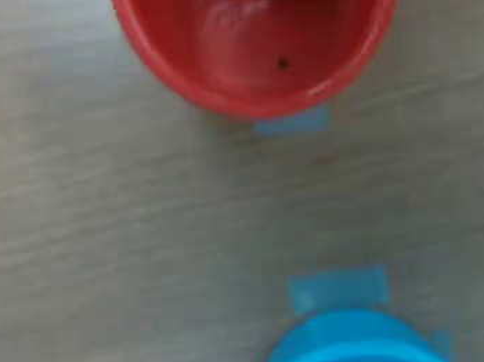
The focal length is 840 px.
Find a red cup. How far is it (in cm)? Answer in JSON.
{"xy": [246, 46], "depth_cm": 34.9}
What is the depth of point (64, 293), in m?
0.38
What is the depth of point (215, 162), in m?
0.37
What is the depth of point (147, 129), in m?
0.36
